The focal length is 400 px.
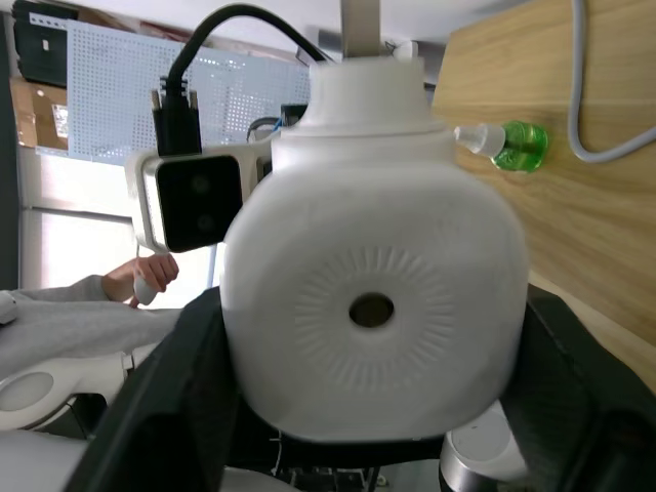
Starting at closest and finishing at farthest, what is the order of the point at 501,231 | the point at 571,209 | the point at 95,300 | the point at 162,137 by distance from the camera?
the point at 501,231 → the point at 162,137 → the point at 571,209 → the point at 95,300

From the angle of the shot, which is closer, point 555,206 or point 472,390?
point 472,390

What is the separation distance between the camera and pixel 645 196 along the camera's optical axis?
0.26 m

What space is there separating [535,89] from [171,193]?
362mm

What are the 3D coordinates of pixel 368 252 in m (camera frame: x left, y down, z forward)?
(-0.007, 0.001, 0.069)

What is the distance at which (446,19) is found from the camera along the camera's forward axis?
63.6 centimetres

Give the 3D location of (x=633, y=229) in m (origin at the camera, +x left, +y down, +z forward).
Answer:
(-0.201, -0.010, 0.259)

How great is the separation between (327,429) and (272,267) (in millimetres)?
36

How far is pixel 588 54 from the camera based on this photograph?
323 millimetres

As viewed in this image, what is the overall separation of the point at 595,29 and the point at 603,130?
93mm

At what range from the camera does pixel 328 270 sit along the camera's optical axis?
0.07 metres

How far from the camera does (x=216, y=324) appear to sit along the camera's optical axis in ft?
0.25

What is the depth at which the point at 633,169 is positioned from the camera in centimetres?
26.6

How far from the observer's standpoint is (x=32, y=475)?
237 millimetres

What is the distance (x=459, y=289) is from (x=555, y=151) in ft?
1.09

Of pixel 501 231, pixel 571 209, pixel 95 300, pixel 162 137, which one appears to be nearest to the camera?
pixel 501 231

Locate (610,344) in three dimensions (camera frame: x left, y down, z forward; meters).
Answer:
(-0.189, 0.067, 0.263)

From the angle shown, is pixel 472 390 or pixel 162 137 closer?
pixel 472 390

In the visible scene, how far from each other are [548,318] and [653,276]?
231 millimetres

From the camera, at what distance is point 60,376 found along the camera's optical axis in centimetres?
30.4

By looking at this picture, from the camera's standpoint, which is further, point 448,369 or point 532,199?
point 532,199

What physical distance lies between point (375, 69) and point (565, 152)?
0.33 meters

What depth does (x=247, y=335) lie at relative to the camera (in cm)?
7.3
